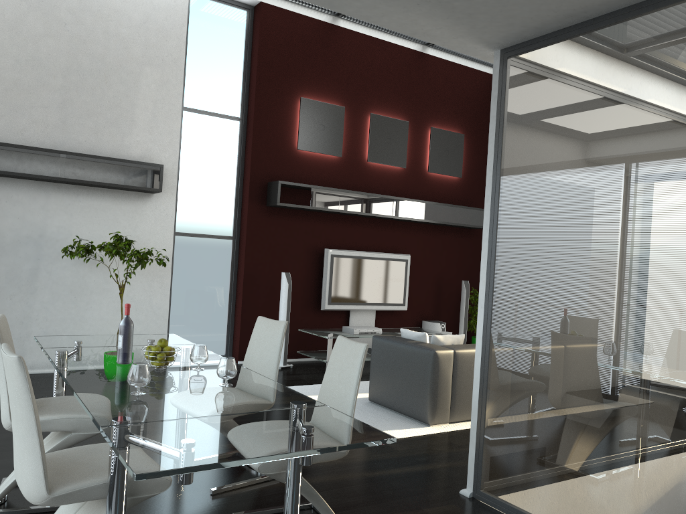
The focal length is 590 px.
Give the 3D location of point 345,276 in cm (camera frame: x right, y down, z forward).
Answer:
(3, 26, 793)

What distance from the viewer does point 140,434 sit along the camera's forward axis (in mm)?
2046

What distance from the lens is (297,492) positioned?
2.60 meters

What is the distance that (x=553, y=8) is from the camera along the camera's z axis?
117 inches

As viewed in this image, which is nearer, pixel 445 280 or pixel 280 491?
pixel 280 491

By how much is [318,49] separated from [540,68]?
16.4 ft

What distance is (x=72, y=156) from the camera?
598cm

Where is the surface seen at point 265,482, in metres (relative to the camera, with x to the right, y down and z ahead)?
(-0.47, 1.37, 3.60)

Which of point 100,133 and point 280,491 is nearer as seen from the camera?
point 280,491

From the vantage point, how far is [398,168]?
8.61m

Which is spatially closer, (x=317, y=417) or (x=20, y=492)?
(x=317, y=417)

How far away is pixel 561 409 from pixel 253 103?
5.54m

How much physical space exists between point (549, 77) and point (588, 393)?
1.70 m

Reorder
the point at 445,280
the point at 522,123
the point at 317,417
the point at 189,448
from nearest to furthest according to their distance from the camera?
the point at 189,448
the point at 317,417
the point at 522,123
the point at 445,280

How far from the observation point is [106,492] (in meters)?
2.27

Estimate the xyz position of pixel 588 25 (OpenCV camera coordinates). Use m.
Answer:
(1.27, -1.20, 3.07)

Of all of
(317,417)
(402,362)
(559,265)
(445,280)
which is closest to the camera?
(317,417)

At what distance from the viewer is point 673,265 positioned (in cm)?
265

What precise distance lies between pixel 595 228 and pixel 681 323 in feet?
2.01

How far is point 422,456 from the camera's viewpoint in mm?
4273

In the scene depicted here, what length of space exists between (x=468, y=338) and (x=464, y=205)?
2.12m

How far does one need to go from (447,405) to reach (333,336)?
7.67 ft

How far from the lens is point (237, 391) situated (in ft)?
9.03
